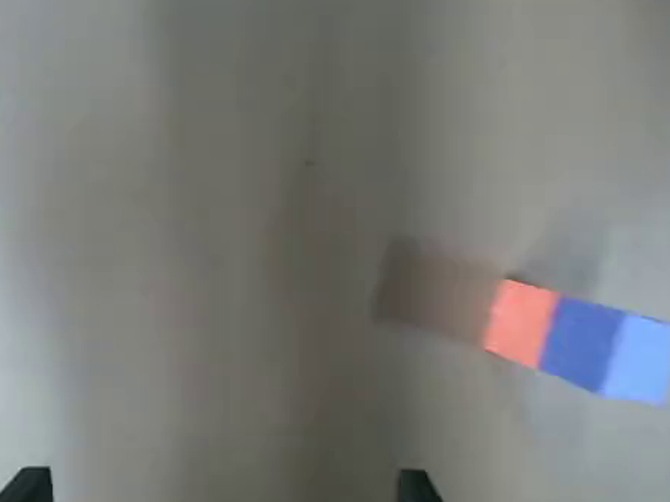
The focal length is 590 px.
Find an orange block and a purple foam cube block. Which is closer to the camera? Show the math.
Orange block: pixel (522, 310), depth ≈ 47.5 cm
Purple foam cube block: pixel (649, 343), depth ≈ 40.1 cm
Compare the depths: 40.1 < 47.5
Answer: purple foam cube block
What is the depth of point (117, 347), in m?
0.405
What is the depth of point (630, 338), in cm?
39.4
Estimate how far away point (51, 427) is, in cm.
40.1
